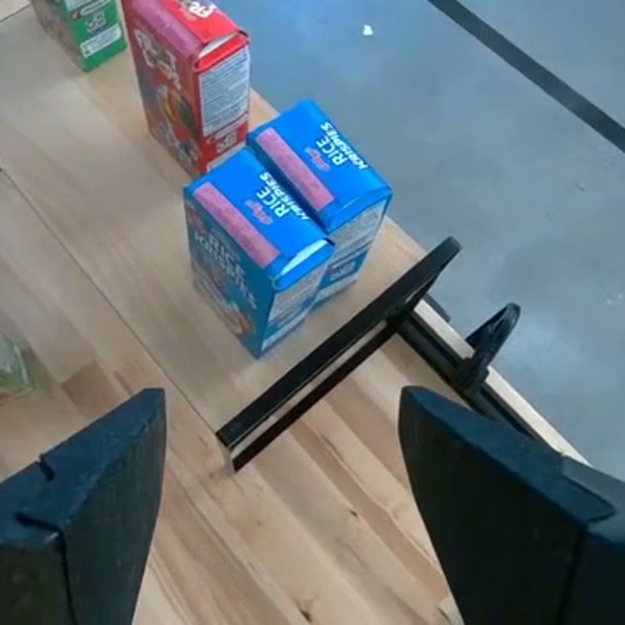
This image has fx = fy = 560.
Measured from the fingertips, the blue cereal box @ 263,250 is 16.1 cm away.
